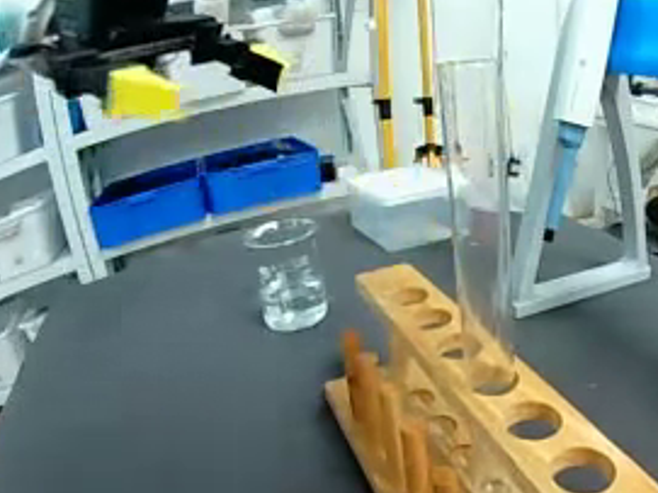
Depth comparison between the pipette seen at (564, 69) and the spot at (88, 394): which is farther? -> the spot at (88, 394)
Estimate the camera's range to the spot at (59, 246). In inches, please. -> 71.8 inches
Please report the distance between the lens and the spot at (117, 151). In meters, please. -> 2.172 meters
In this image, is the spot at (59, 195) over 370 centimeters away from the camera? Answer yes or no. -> no
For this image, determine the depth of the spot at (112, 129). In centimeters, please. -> 167.7 centimeters
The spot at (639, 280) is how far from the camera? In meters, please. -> 0.428 meters
